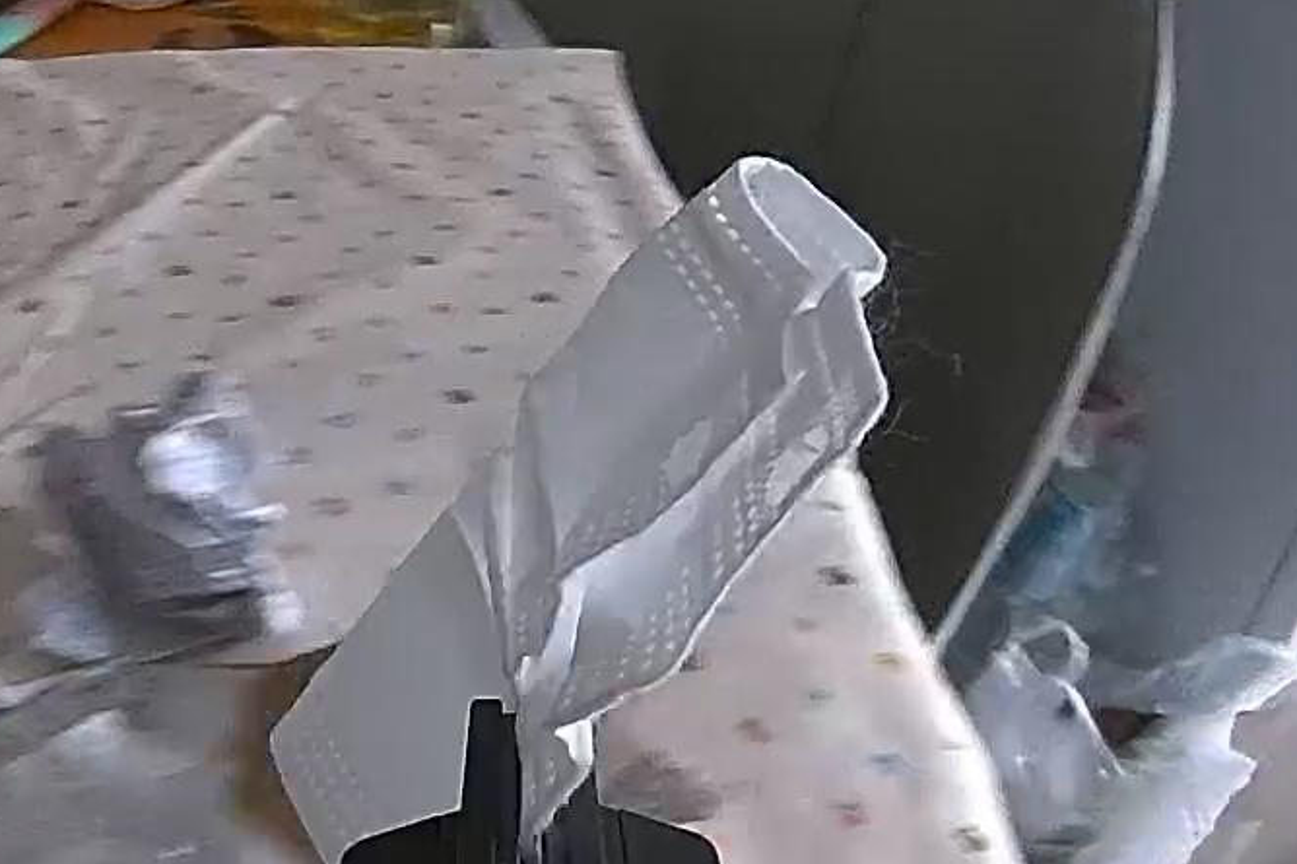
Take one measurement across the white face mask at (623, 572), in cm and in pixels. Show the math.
Real span ≈ 3.1 cm
Opposite edges: (490, 463), (700, 636)
Span in pixels = √((700 - 490)² + (636 - 463)²) = 272 px
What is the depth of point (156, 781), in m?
0.203
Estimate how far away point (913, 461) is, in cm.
74.9
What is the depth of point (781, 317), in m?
0.119
